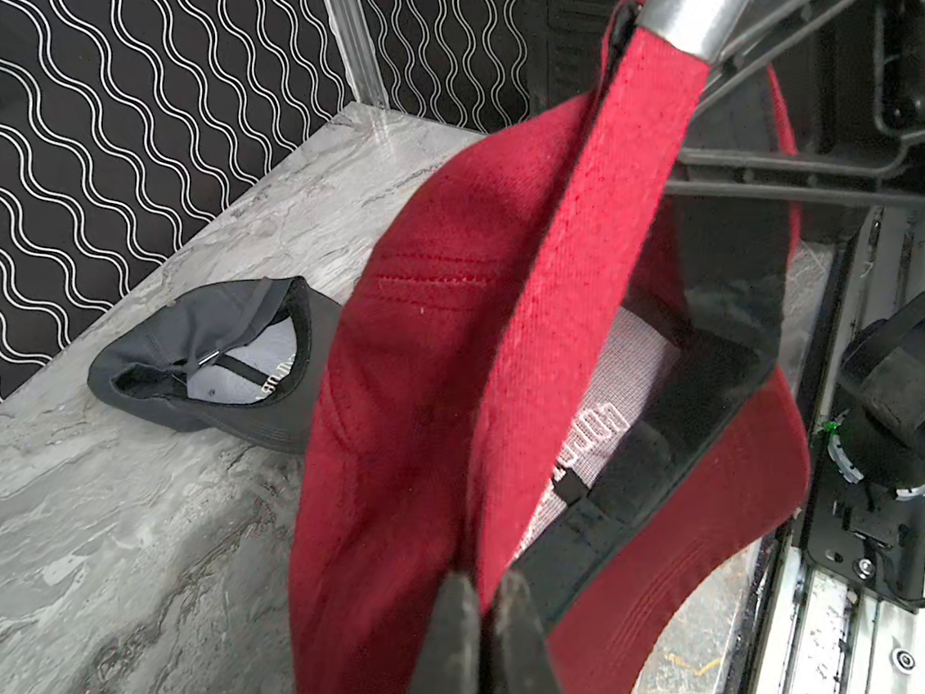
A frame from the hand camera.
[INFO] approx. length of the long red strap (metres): 0.085
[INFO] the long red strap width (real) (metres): 0.017
